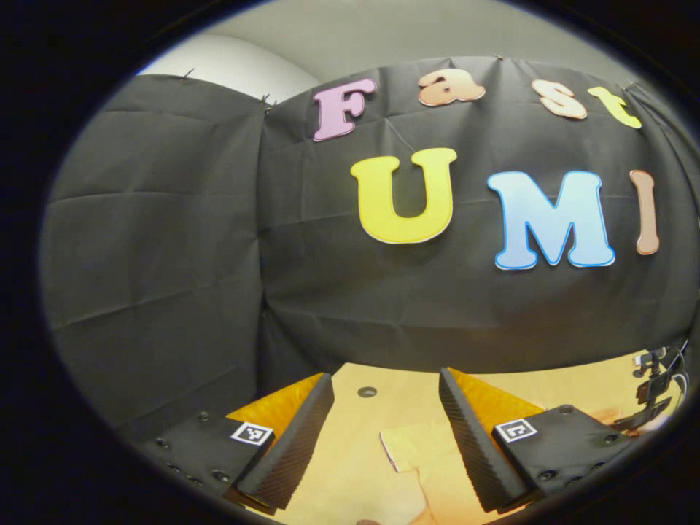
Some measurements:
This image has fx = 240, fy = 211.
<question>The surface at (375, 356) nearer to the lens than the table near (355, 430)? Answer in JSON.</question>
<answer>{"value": false}</answer>
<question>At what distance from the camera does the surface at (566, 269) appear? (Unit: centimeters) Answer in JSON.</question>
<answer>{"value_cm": 46.3}</answer>
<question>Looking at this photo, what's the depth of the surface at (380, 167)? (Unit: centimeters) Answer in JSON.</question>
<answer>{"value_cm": 80.3}</answer>
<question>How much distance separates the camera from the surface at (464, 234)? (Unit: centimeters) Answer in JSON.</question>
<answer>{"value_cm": 63.7}</answer>
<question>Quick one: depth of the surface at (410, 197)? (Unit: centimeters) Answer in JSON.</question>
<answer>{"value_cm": 75.7}</answer>
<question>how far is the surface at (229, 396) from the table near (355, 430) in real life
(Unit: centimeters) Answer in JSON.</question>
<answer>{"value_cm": 64.2}</answer>
